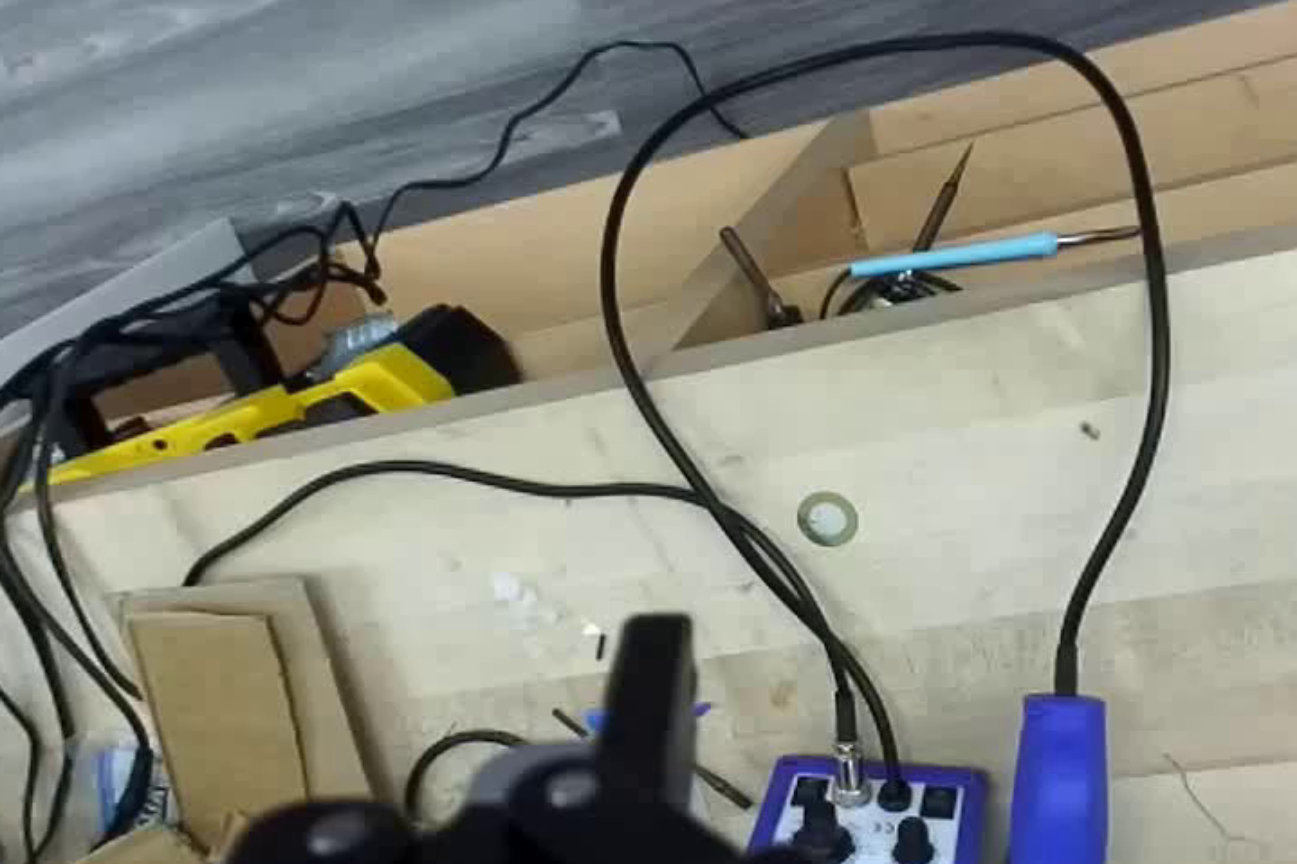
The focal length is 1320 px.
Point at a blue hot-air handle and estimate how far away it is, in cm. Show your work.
Location: (1057, 846)
Edges: (1010, 819), (1106, 822)
Span in the image = sqrt((1106 - 1010)^2 + (822 - 819)^2) = 96 px
Physical span ≈ 3.7 cm
Depth = focal length * physical span / span in the image = 1320 * 3.7 / 96 = 50.9 cm
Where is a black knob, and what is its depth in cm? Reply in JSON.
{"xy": [913, 846], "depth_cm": 55.9}
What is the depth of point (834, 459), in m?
0.56
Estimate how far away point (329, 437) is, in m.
0.61
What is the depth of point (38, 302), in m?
1.71
